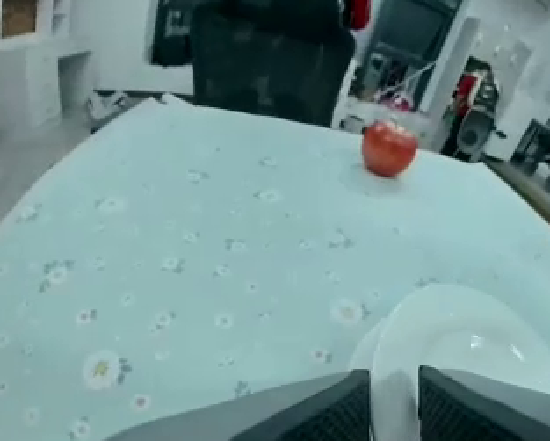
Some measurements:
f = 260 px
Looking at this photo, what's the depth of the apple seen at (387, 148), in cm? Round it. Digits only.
33
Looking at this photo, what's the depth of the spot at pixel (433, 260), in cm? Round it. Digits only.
22
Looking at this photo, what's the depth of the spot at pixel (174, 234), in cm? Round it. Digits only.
23
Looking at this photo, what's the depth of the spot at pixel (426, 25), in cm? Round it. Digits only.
268
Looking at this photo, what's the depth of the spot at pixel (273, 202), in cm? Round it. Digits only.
27
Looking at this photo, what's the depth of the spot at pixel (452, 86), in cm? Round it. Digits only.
247
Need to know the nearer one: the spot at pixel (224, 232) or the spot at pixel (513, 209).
spot at pixel (224, 232)
